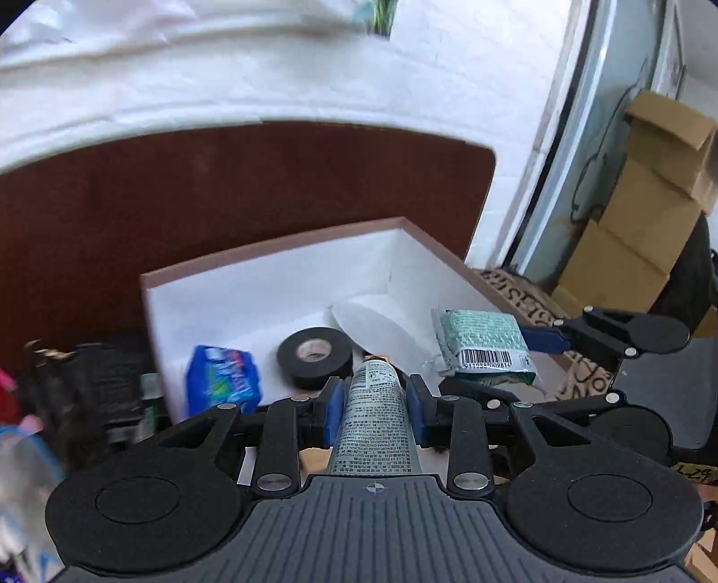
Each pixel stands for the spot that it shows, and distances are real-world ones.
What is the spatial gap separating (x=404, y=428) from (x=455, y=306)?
11.19 inches

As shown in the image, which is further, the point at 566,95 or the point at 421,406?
the point at 566,95

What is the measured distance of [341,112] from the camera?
0.320 m

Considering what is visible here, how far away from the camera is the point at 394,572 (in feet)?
0.127

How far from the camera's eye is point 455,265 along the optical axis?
1.202ft

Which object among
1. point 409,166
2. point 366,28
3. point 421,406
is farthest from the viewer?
point 409,166

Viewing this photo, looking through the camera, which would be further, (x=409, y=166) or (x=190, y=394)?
(x=409, y=166)

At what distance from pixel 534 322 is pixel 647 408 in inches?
16.86

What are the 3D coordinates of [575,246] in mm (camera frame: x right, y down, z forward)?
(808, -233, 1143)

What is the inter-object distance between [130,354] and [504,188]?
0.682 metres

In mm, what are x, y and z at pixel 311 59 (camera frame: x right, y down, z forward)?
(-59, -241, 260)

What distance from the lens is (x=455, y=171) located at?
0.427m

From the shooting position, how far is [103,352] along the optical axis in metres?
0.241

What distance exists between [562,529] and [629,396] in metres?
0.121

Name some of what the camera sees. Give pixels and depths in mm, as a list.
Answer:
- blue packet [222,379]: 255 mm
- white lid-like disc [382,330]: 413 mm
- black tape roll [314,357]: 340 mm
- grey printed tube [375,422]: 115 mm
- dark red headboard [225,201]: 272 mm

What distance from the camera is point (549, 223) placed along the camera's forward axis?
0.847 meters

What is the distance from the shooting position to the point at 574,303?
1.095 m

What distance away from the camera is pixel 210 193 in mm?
259
